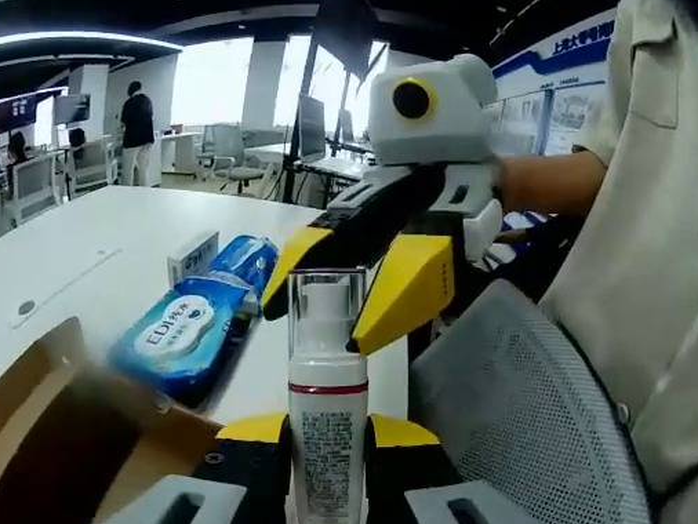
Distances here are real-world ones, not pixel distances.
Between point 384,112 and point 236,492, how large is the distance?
18.6 centimetres

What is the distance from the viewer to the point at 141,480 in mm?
142

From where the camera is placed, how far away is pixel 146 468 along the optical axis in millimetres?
154

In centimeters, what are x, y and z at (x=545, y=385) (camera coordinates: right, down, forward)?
(16.8, 9.9, 18.8)

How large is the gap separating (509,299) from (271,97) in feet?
15.484

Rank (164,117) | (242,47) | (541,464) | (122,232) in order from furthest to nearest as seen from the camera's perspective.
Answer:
1. (164,117)
2. (242,47)
3. (122,232)
4. (541,464)

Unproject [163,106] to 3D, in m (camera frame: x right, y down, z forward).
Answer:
(-3.212, -2.846, 3.850)

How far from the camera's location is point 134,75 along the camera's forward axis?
11.597ft

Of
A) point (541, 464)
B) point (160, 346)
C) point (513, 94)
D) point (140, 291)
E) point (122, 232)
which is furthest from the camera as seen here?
point (513, 94)

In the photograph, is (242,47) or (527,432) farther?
(242,47)

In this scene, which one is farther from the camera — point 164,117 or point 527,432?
point 164,117

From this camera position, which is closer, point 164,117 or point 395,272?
point 395,272

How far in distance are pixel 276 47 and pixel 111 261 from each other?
472.2 cm

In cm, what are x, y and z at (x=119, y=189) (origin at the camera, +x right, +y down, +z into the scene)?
(-86.2, -29.5, 82.6)

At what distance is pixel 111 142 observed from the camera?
2141mm

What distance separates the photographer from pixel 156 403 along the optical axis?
14.9cm

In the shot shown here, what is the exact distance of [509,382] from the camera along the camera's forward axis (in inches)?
8.72

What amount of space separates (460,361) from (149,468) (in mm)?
325

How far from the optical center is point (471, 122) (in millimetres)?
137

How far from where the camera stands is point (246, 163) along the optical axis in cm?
278.4

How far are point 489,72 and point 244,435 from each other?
233 mm

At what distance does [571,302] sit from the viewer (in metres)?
0.209
